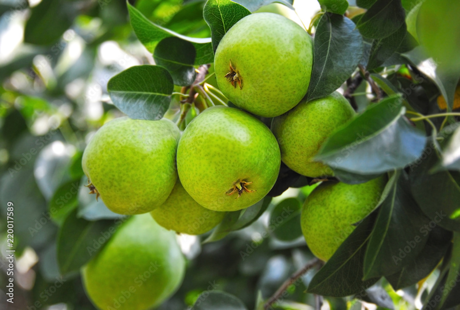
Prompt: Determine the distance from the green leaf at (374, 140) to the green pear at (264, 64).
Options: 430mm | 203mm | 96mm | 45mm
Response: 96mm

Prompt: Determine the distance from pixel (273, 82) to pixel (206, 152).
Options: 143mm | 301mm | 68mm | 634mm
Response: 68mm

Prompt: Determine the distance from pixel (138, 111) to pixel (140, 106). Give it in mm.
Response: 8mm

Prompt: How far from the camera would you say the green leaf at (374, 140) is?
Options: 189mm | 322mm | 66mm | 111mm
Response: 322mm

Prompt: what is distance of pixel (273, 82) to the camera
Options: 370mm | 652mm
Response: 370mm

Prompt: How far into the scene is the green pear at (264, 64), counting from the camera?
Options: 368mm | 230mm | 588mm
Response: 368mm

